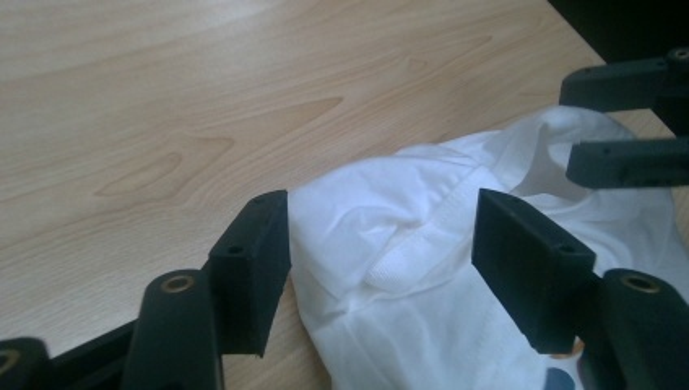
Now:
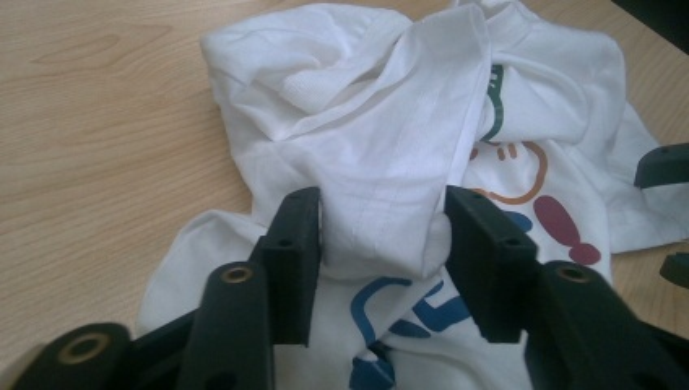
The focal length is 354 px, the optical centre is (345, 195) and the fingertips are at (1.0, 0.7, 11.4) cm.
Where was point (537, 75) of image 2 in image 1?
[596, 239]
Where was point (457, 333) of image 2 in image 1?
out of view
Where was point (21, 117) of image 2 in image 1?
[90, 270]
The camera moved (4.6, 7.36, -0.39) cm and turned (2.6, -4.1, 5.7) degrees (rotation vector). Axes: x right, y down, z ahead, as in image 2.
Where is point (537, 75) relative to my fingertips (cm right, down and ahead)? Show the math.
In image 1: (596, 239)
Lens distortion: small
Corrected for the turn = (596, 239) rotated by (-2.6, 4.1, -5.7) degrees = (642, 230)
Disparity in y = 230 - 75 = 155 px
Pixels from centre = 230 - 195 = 35 px
Depth = (focal length * move down - pixels from centre * move ahead) / disparity = (354 * 7.36 - 35 * (-0.39)) / 155 = (2605.44 - (-13.65)) / 155 = 2619.09 / 155 = 16.9 cm
Right of the camera: about 9.3 cm
Down from the camera: about -5.8 cm
Offset = (right, down, depth) - fingertips = (9.3, -5.8, 16.9) - (1.0, 0.7, 11.4) = (8.3, -6.5, 5.5) cm
Between the fingers? no
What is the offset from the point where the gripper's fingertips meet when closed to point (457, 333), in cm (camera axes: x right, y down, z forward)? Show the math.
In image 1: out of view, so can't triangulate
Depth by eye: about 10.8 cm
Right of the camera = (x - centre x) * depth / focal length = (457 - 345) * 10.8 / 354 = 3.4 cm
Down from the camera = (y - centre y) * depth / focal length = (333 - 195) * 10.8 / 354 = 4.2 cm
Offset = (right, down, depth) - fingertips = (3.4, 4.2, 10.8) - (1.0, 0.7, 11.4) = (2.4, 3.5, -0.6) cm
Between the fingers? no
